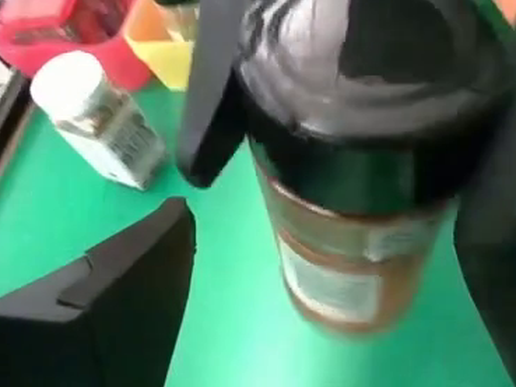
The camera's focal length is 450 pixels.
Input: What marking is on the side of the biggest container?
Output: A pale, roughly rectangular label
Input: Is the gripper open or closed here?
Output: Open, with something between its fingers
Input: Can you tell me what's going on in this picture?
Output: A black gripper has its fingers around a brownish jar with a dark lid above a green surface, with a small white-capped bottle and red and yellow containers behind it.
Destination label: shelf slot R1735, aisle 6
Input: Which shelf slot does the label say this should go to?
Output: R1735
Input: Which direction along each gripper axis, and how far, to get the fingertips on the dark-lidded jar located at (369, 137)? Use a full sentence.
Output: Your fingertips get to the dark-lidded jar located at (369, 137) if you move the hand 3 mm right, 33 mm up and 35 mm back.
